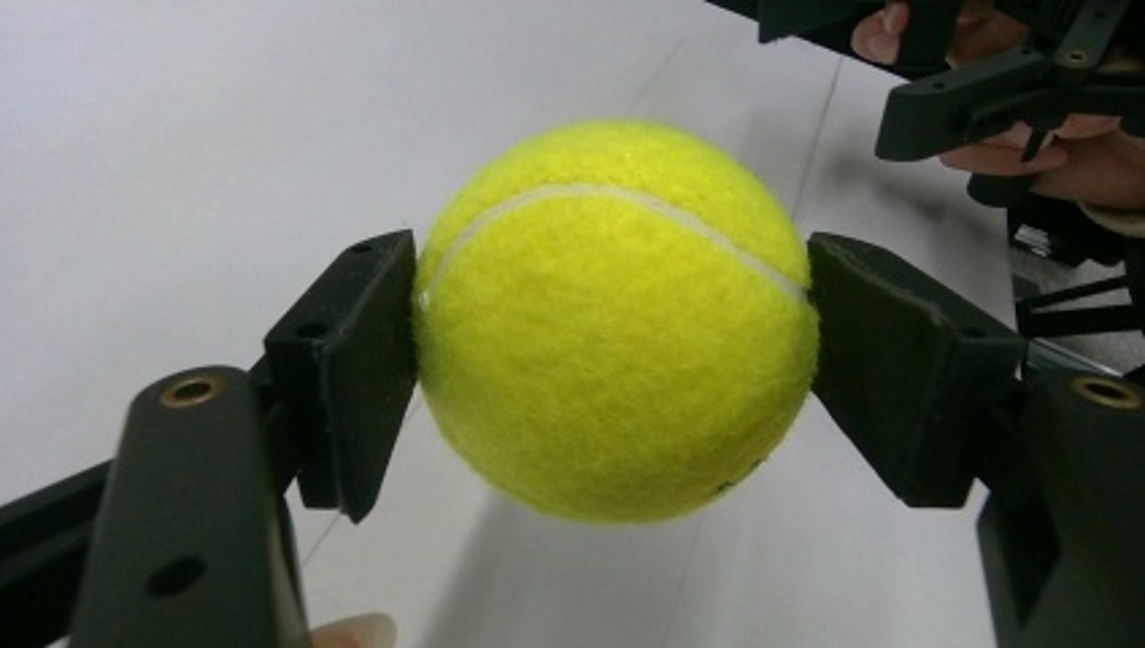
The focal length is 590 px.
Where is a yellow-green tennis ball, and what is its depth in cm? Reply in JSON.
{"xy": [617, 330], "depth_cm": 6.9}
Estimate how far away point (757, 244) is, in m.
0.074
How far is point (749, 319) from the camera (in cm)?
7.1
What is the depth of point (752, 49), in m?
0.368
